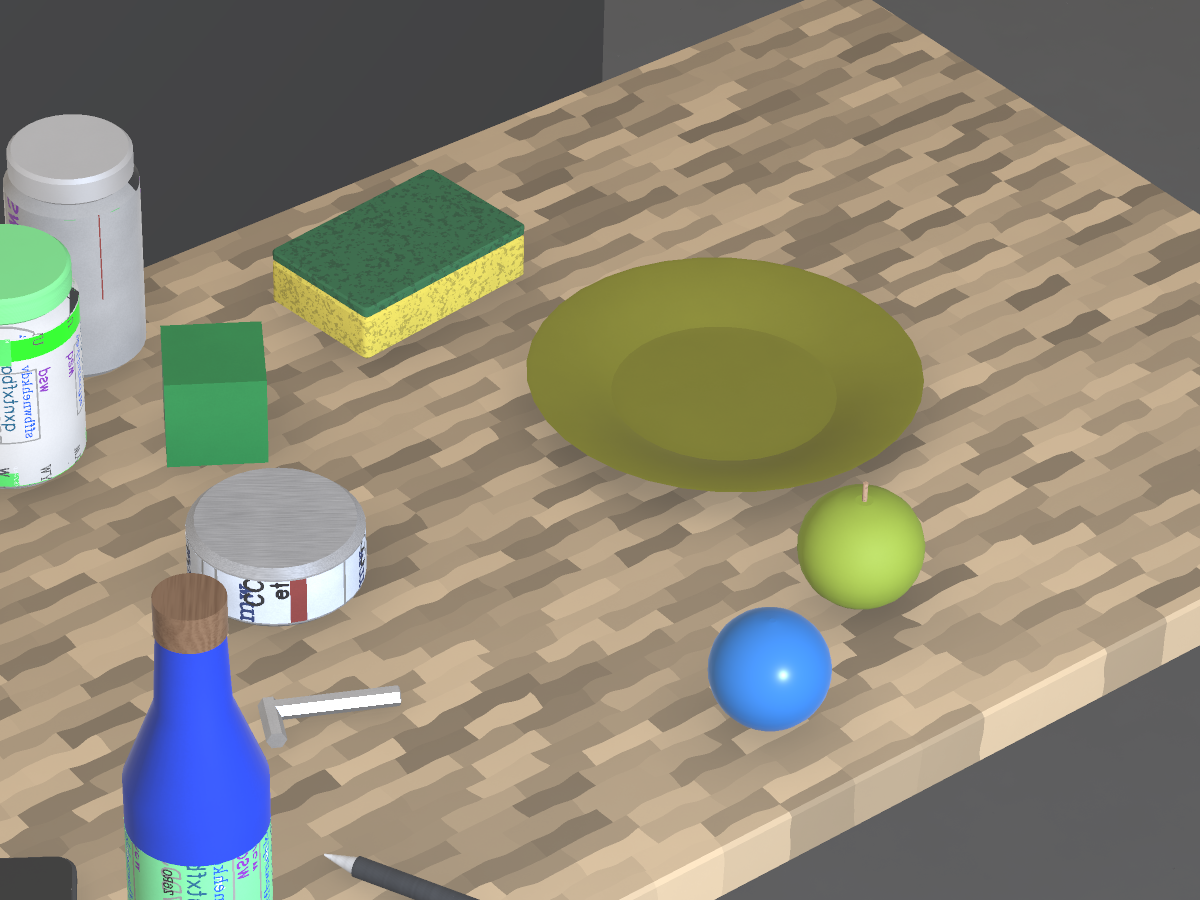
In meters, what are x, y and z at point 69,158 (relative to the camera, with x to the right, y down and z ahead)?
(-0.259, -0.142, 2.304)

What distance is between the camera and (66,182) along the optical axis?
7.511 ft

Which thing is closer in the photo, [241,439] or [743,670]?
[743,670]

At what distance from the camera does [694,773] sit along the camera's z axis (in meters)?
2.134

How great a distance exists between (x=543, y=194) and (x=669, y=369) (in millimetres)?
174

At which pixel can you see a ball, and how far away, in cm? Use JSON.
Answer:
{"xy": [769, 669], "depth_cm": 212.2}

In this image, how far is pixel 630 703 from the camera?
2172 millimetres

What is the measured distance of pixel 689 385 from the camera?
236.4cm

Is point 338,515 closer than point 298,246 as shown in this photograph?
Yes

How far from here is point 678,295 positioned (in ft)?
7.918

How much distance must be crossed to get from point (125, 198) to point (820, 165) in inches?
16.38

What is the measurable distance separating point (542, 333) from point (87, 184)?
245 mm

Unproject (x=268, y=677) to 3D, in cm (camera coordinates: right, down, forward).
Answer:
(-15.3, 10.5, 218.1)

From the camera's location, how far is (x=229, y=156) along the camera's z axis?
9.101 feet

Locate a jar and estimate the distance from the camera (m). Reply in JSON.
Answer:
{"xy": [91, 218], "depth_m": 2.301}

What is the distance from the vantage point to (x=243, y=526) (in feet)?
7.264

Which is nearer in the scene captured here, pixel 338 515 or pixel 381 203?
pixel 338 515

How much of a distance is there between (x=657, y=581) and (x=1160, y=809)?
91.0 cm

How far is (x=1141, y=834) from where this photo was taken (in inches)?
120.14
